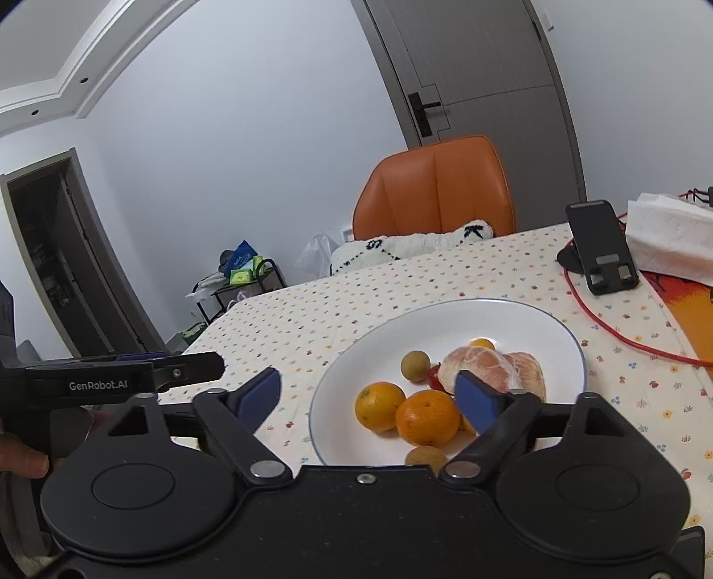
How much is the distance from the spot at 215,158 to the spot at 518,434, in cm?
Roughly 220.8cm in a straight line.
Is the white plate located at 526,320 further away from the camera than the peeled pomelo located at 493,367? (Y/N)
Y.
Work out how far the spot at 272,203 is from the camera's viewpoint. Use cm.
Close to 190.1cm.
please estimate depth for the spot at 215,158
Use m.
Roughly 1.823m from the viewpoint.
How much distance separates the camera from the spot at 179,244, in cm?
The depth is 219.6cm.
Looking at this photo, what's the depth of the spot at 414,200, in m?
Its depth is about 0.873m.
